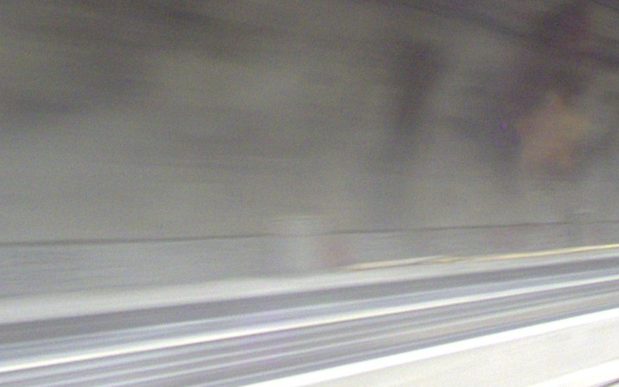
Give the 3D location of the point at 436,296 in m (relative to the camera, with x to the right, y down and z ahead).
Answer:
(1.86, 1.46, 9.58)

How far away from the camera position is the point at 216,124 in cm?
1143

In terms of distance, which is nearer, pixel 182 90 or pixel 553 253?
pixel 182 90

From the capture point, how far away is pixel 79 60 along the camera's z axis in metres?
9.83

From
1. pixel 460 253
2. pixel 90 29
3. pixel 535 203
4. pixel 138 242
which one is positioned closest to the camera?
pixel 90 29

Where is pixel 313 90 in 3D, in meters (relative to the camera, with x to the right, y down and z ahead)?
(0.10, -1.85, 12.37)

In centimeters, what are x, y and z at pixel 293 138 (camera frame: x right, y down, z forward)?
(-28, -99, 1245)

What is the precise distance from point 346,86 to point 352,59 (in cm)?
52

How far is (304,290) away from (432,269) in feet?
10.9

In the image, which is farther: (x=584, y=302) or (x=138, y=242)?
(x=138, y=242)

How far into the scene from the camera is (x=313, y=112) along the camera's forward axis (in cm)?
1251

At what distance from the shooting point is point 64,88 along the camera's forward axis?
32.4 feet

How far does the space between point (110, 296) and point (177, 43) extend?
12.6 feet

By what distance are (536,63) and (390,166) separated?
4.54m

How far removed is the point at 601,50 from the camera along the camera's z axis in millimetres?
16255

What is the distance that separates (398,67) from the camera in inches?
517

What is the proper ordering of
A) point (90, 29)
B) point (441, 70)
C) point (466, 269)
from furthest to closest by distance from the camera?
point (441, 70) > point (466, 269) > point (90, 29)

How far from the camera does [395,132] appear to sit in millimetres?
13877

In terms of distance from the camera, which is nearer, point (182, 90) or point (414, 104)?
point (182, 90)

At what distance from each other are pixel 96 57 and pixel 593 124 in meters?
13.7

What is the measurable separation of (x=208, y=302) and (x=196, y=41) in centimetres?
408

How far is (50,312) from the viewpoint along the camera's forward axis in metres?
8.38

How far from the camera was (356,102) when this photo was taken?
13.0 m
